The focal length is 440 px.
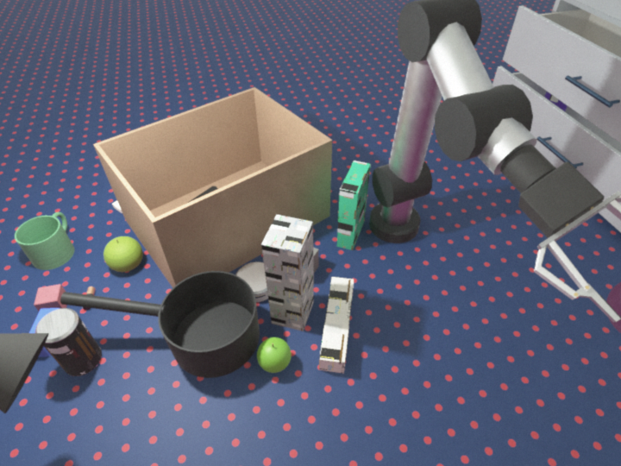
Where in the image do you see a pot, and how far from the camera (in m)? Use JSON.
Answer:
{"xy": [197, 321], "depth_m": 0.857}

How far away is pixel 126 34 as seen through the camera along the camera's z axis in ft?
6.22

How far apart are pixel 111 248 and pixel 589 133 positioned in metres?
1.11

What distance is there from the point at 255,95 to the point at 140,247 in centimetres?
45.9

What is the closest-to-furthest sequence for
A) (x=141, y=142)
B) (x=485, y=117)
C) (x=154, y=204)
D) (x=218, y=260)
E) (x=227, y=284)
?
(x=485, y=117), (x=227, y=284), (x=218, y=260), (x=141, y=142), (x=154, y=204)

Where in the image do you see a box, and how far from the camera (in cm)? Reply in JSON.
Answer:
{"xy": [289, 271], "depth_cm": 72.3}

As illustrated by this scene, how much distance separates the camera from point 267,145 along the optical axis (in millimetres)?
1150

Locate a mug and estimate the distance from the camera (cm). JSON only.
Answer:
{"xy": [48, 248], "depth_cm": 92.4}

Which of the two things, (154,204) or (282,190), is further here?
(154,204)

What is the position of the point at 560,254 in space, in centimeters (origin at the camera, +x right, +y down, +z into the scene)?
(30.7, 2.6, 53.5)

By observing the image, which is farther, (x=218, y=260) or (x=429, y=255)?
(x=429, y=255)

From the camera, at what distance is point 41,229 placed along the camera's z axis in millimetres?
981

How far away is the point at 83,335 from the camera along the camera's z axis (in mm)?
741

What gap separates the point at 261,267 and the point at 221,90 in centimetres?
86.9

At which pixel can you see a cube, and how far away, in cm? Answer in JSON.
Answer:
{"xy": [49, 297], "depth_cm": 85.4}

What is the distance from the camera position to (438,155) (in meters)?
1.24

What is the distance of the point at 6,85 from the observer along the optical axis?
156.9 cm

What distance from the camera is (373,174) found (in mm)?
951

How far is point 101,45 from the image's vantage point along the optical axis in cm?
181.2

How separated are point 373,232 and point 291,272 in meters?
0.35

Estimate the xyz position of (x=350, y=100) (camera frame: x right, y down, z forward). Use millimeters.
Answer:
(136, -449, 1471)
